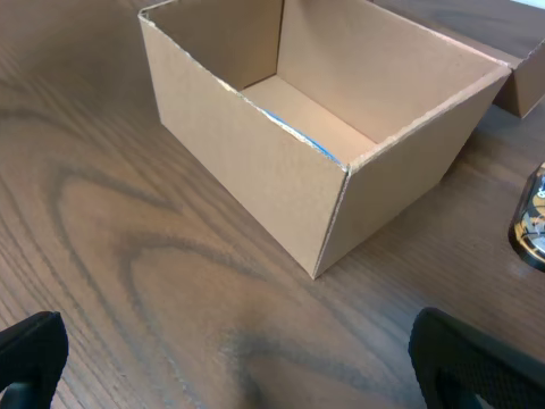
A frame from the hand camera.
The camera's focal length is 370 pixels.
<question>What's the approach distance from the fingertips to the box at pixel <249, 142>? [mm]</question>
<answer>136 mm</answer>
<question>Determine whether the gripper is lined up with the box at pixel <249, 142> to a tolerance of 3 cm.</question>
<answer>yes</answer>
